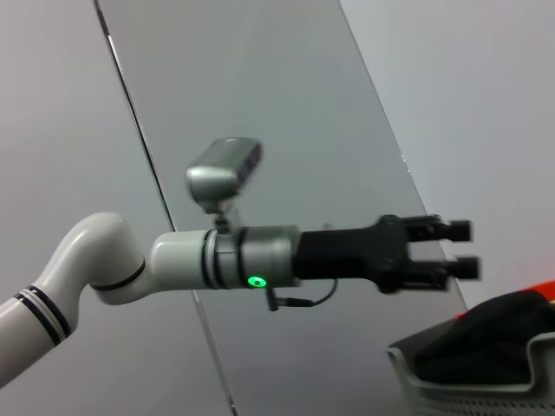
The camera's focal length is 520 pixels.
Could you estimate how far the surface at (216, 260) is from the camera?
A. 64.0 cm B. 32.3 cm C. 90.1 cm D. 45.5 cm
D. 45.5 cm
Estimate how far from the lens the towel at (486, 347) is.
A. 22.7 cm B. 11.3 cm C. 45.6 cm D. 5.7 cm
C. 45.6 cm
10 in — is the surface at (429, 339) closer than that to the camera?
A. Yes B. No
B. No
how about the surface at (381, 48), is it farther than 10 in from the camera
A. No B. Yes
B. Yes
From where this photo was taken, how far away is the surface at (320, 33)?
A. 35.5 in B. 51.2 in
A. 35.5 in
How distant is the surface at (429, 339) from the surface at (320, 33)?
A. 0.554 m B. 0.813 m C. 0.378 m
A. 0.554 m
